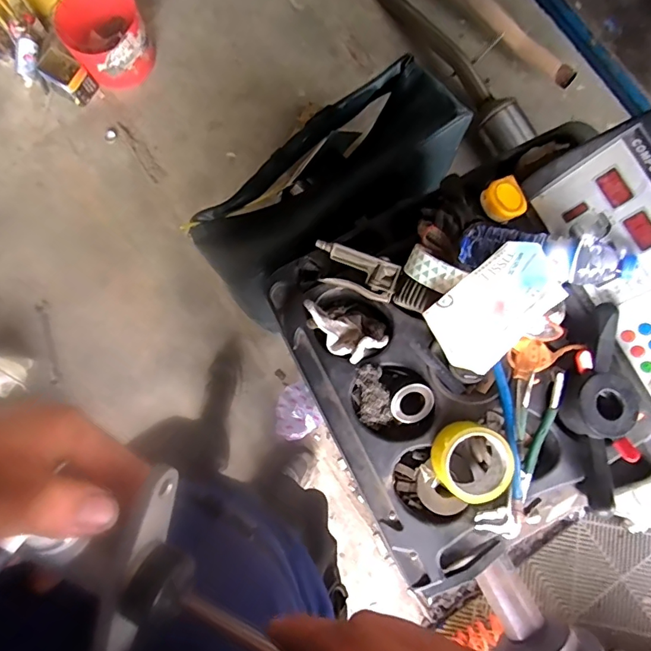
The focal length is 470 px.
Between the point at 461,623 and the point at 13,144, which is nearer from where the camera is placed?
the point at 461,623

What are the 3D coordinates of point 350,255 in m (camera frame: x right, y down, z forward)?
(0.035, -0.096, 0.641)

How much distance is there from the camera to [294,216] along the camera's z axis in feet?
3.382

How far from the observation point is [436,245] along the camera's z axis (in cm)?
63.7

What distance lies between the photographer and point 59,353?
1301mm

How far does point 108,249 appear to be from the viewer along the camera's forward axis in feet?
4.545

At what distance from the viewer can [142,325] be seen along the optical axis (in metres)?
1.382

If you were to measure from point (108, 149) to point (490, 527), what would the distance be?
4.996 feet

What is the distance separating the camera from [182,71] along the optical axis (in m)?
1.543

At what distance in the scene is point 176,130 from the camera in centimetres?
153.3

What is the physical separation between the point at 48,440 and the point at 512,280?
505mm

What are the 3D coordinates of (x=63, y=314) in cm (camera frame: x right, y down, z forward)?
(-75.8, -3.2, 134.5)

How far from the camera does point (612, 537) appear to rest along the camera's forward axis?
1.274 m

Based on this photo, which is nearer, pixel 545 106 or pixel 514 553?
pixel 514 553

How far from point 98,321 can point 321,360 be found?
3.141 feet

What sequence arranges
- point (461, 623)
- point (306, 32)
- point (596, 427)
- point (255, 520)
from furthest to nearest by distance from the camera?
point (306, 32)
point (461, 623)
point (596, 427)
point (255, 520)

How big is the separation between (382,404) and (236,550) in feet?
1.016

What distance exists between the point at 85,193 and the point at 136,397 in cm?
66.9

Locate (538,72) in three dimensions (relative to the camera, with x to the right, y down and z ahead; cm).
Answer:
(73.8, -87.6, 161.3)

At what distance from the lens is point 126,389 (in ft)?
4.363

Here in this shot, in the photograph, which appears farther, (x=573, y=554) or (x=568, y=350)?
(x=573, y=554)

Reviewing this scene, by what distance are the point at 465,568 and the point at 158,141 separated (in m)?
1.492

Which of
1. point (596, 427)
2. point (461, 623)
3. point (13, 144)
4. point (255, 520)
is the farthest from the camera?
point (13, 144)
